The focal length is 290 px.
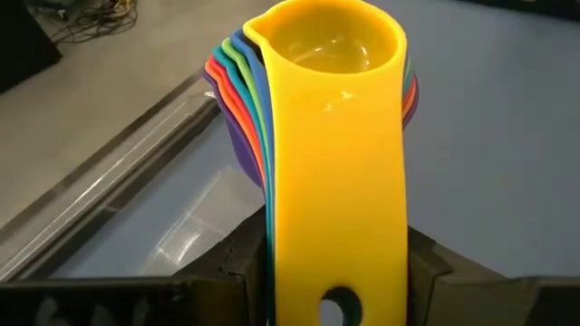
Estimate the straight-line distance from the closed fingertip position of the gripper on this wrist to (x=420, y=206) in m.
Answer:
0.236

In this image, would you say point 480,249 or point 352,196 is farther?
point 480,249

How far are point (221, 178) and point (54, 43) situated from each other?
2648mm

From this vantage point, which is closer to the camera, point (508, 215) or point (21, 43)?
point (508, 215)

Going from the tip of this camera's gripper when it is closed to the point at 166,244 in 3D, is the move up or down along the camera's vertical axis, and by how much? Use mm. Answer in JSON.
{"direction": "down", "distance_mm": 61}

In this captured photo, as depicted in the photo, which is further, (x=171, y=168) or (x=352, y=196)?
(x=171, y=168)

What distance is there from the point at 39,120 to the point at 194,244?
1965mm

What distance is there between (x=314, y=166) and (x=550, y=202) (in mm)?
350

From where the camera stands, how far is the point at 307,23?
96mm

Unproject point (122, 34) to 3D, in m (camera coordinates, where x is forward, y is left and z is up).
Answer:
(2.211, 1.293, 0.998)

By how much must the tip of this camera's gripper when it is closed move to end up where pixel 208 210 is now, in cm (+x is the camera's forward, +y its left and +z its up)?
(20.9, 10.1, -3.0)

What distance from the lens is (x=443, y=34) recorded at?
506 millimetres

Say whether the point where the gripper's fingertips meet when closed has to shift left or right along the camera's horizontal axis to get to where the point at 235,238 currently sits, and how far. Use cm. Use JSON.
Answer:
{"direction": "left", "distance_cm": 2.5}

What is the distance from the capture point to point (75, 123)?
1.641 meters

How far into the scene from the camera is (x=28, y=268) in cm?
28.7

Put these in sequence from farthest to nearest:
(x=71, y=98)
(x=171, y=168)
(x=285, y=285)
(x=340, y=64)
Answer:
1. (x=71, y=98)
2. (x=171, y=168)
3. (x=340, y=64)
4. (x=285, y=285)

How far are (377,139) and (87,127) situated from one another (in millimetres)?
1945

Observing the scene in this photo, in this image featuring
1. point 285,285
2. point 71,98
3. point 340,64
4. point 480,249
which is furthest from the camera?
point 71,98

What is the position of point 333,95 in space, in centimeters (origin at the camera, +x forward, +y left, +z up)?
(7.9, -1.1, 1.9)

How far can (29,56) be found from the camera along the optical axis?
192.6 cm

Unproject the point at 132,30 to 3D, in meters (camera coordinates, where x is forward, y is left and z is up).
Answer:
(2.253, 1.239, 1.051)

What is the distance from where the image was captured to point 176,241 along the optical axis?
300 millimetres

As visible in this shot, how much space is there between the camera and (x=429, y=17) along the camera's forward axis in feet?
1.783

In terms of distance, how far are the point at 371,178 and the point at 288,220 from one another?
0.078 feet

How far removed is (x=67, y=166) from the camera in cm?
145.8

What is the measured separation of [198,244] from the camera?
29.7 centimetres
